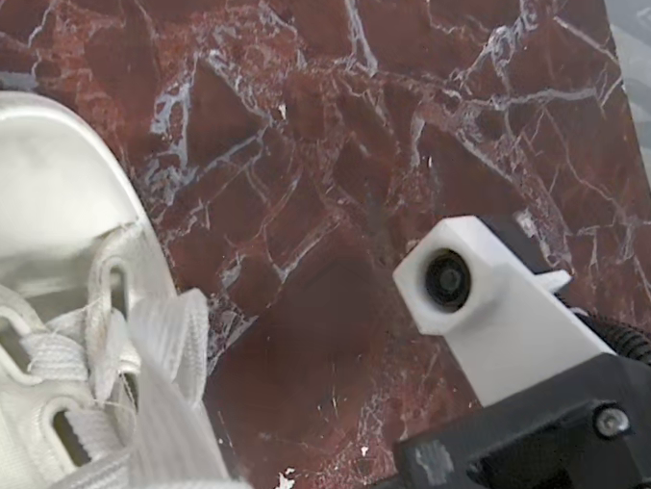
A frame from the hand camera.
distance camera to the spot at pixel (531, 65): 18.8 in
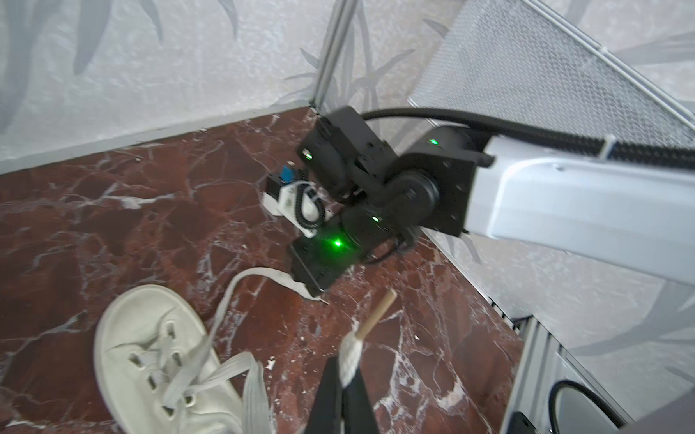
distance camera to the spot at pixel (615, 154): 6.1 in
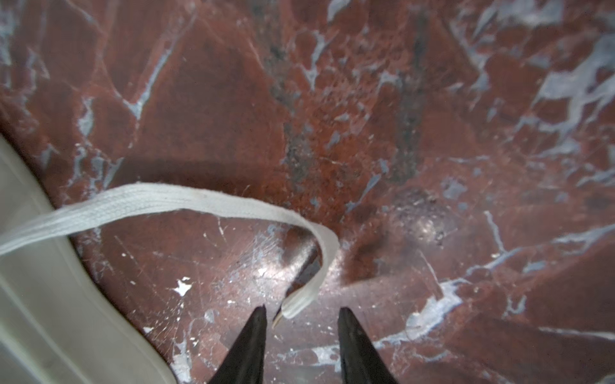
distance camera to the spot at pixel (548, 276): 3.5 in
